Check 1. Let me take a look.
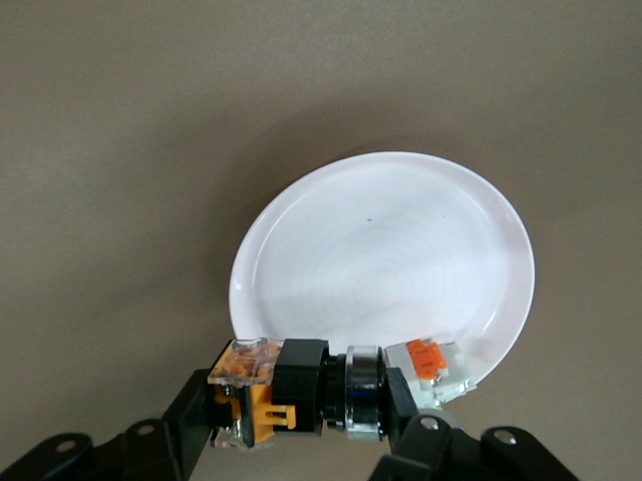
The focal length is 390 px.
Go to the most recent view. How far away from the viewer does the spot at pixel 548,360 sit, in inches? Roughly 11.1 in from the viewpoint.
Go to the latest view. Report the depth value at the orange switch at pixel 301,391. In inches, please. 5.4 in or so.
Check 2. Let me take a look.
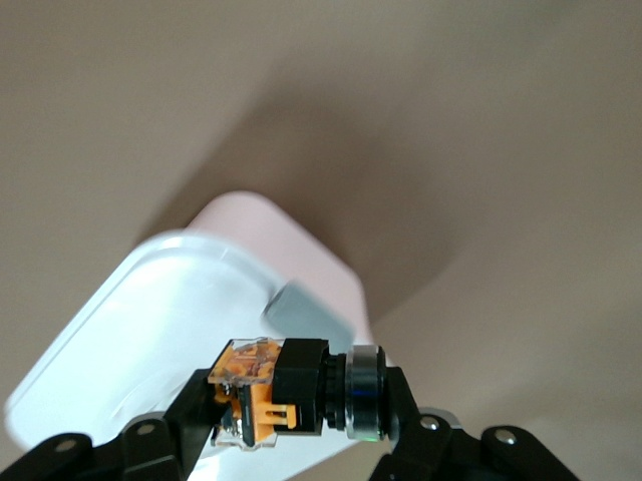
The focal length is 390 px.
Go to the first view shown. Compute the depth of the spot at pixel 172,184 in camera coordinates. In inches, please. 8.7 in.
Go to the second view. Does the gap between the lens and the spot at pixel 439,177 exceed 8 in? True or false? True
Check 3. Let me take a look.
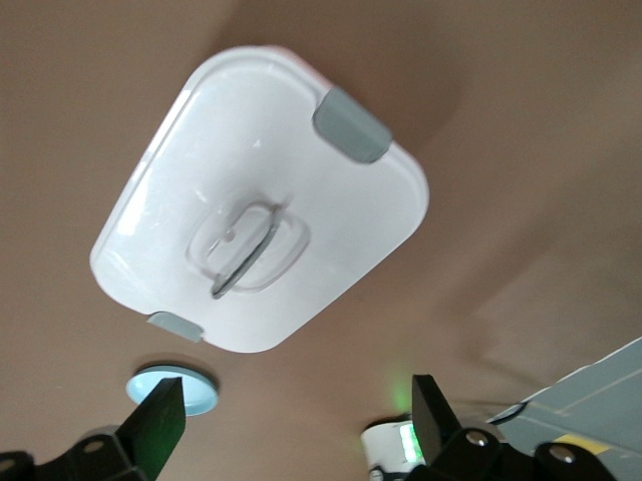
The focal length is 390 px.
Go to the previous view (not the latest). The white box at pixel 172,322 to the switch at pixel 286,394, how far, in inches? I'd say 6.3 in.
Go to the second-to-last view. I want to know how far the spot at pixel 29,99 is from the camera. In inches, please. 13.9 in or so.
